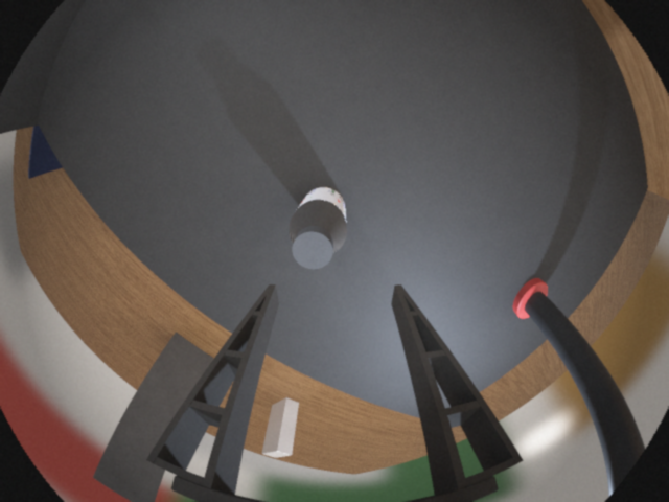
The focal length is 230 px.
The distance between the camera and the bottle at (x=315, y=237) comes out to 0.162 m.
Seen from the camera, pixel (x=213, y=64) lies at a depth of 0.205 m.
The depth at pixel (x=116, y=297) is 1.389 m.
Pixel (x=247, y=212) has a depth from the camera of 0.296 m.
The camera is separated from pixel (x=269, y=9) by 0.172 m.
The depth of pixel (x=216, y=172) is 0.271 m.
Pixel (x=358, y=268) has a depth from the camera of 0.328 m.
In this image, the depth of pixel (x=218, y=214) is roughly 0.297 m.
